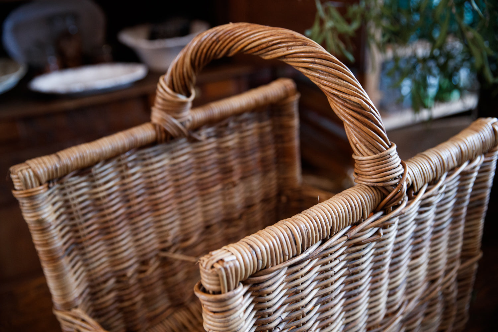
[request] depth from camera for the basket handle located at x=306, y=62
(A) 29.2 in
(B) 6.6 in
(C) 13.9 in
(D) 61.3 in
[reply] (A)
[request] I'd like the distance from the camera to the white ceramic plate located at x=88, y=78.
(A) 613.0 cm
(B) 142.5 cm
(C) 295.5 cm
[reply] (B)
